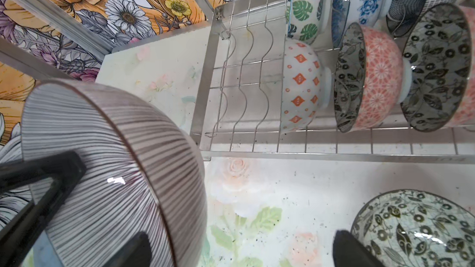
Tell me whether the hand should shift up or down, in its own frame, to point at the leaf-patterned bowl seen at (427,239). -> Move the gripper down.
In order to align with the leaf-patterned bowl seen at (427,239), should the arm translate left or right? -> From what I can see, right.
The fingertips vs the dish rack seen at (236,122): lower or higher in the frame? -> In the frame, the fingertips appear lower than the dish rack seen at (236,122).
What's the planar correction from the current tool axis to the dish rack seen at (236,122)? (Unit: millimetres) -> Move 6 mm left and 98 mm down.
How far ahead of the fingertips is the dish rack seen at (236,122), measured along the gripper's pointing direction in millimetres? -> Looks like 295 mm.
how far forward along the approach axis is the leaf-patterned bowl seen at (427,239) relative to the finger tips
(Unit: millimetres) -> 88 mm forward.
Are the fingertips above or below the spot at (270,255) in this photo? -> The fingertips appear above the spot at (270,255) in the photo.
